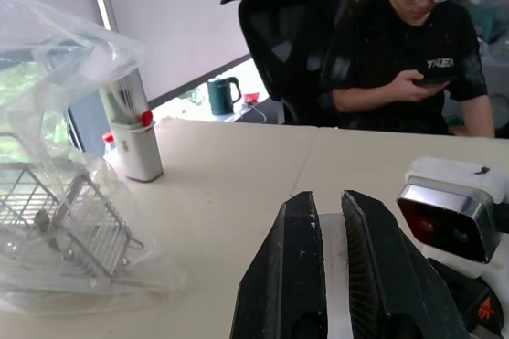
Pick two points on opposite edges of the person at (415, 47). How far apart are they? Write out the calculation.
True size ≈ 43.7 cm
Opposite edges: (331, 47), (479, 47)
Apparent size = 479 − 331 = 148 px
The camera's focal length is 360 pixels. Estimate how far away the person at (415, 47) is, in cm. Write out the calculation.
Distance from the camera = focal length × true size ÷ apparent size = 360 × 43.7 ÷ 148 = 106.3 cm
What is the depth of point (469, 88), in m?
1.052
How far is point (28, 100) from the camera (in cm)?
30.5
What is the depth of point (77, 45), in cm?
30.2
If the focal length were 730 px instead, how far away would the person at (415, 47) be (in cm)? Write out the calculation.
Distance from the camera = focal length × true size ÷ apparent size = 730 × 43.7 ÷ 148 = 215.5 cm
